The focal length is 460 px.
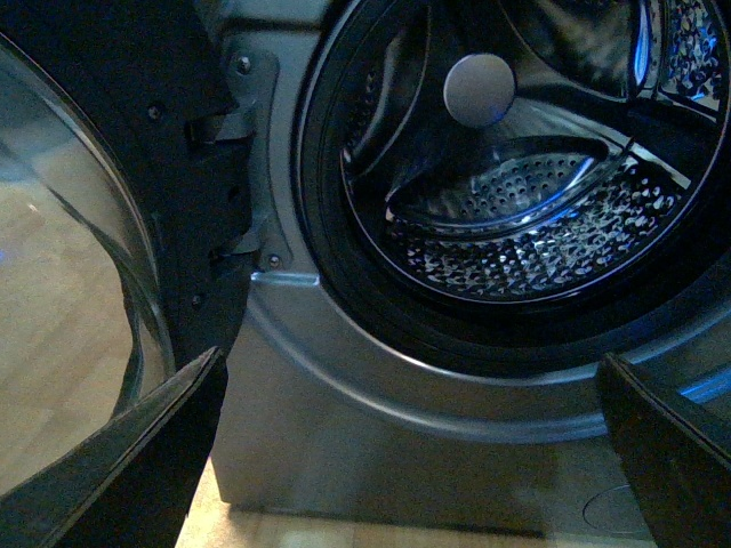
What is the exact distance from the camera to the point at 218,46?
0.925 ft

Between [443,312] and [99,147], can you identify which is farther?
[443,312]

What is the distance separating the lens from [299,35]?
0.279 meters

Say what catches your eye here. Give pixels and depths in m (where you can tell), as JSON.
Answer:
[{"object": "open glass door", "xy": [81, 285]}, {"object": "drum", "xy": [514, 216], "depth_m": 0.796}]

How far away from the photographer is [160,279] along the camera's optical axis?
260 millimetres

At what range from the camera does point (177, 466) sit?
3.10 inches

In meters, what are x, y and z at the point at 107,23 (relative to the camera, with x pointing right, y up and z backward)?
(-0.112, 0.113, -0.197)

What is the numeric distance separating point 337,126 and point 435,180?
19.34 inches

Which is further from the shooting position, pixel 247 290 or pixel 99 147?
pixel 247 290

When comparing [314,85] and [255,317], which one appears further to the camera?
[255,317]

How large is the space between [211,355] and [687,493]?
0.088m

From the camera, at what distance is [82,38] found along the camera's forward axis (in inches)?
7.45

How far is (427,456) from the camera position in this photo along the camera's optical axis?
0.485 metres

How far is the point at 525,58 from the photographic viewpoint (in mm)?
658

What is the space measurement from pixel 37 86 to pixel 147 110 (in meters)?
0.053

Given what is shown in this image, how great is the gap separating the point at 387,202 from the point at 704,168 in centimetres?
48.3

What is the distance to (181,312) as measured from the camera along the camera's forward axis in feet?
0.934

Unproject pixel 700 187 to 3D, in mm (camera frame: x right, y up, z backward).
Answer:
(290, 80, -390)
